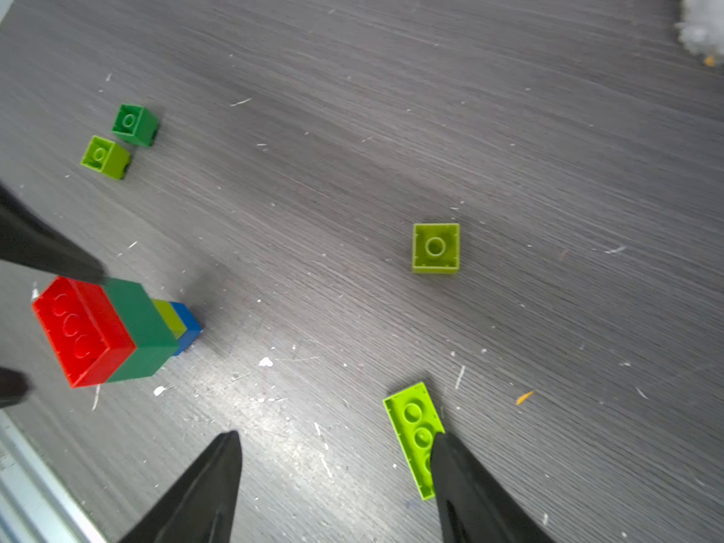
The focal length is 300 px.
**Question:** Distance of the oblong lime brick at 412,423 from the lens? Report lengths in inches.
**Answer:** 8.4 inches

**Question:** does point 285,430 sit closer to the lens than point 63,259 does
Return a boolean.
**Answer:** false

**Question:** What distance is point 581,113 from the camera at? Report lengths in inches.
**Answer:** 9.8 inches

